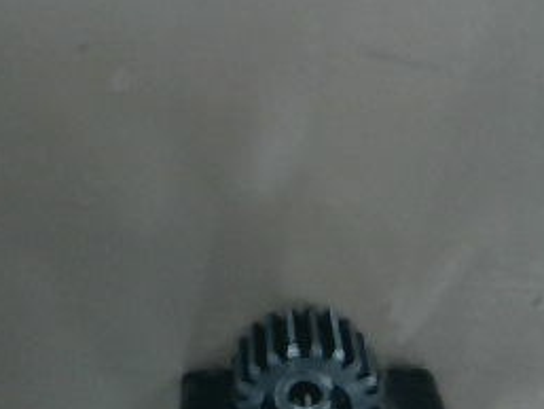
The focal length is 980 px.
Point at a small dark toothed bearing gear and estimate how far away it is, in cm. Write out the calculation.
Location: (305, 380)
Endpoints: (236, 385), (379, 385)
Size in the image = 379 − 236 = 143 px
Actual size ≈ 2.2 cm
Distance from the camera = focal length × actual size ÷ size in the image = 980 × 2.2 ÷ 143 = 15.1 cm
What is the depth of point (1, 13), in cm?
13.3
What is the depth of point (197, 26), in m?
0.13
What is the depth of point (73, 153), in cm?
14.0
